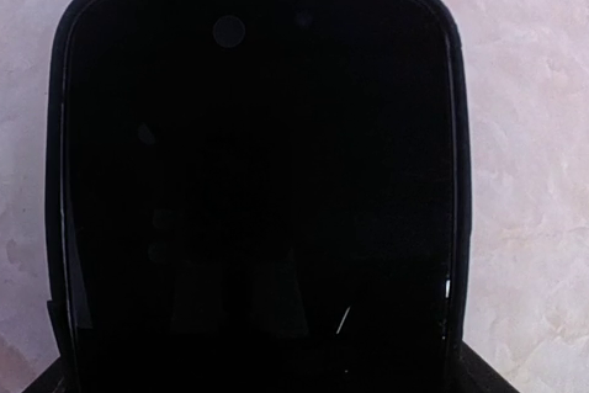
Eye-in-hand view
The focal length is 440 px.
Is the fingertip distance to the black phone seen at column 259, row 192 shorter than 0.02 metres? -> nope
